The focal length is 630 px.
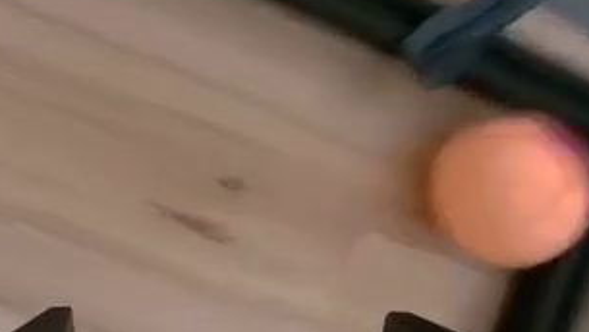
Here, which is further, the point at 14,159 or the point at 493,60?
the point at 493,60

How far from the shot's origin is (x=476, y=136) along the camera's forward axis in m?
0.24

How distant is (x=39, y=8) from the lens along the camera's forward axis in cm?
20.9

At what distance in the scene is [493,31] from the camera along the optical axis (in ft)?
0.78

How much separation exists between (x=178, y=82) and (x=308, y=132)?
5.3 centimetres

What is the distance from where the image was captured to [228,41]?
23.5 centimetres

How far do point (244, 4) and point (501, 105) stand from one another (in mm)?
109

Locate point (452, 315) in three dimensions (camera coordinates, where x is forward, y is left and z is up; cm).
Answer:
(27.2, -6.3, -6.2)

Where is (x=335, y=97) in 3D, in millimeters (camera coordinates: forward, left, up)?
(252, -14, 26)

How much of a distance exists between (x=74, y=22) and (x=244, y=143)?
0.07 metres

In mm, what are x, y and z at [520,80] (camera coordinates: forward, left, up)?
(255, -80, 30)

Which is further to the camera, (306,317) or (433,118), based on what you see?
(433,118)

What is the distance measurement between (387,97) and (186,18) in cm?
8.4

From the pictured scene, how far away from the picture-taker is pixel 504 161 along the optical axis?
228 mm

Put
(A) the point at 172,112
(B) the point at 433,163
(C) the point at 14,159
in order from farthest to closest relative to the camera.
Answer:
1. (B) the point at 433,163
2. (A) the point at 172,112
3. (C) the point at 14,159

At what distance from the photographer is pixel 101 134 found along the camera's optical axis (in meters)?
0.22

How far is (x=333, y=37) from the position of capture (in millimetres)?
252

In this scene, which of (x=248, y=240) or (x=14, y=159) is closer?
(x=14, y=159)

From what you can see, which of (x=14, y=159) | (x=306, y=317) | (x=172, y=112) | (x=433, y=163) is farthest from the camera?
(x=433, y=163)

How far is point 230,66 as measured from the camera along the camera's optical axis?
23.6 cm

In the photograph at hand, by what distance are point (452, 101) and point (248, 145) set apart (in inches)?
3.41

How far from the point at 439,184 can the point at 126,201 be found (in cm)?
11.2

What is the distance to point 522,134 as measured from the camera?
23.0 cm
